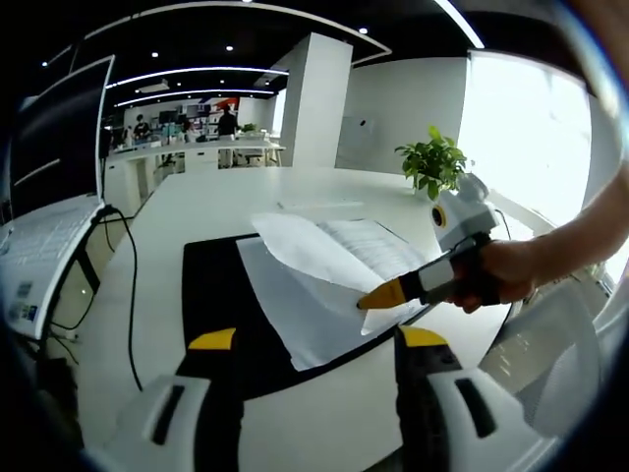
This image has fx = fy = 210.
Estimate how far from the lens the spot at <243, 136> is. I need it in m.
4.143m
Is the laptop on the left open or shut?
The laptop is open.
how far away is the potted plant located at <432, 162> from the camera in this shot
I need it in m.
0.791m
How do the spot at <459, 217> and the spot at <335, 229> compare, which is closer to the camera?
the spot at <459, 217>
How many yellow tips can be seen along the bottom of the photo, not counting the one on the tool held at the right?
Two
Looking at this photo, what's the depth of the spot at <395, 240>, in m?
0.473m
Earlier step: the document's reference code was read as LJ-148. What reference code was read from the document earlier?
LJ-148
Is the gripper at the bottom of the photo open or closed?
The gripper is open.
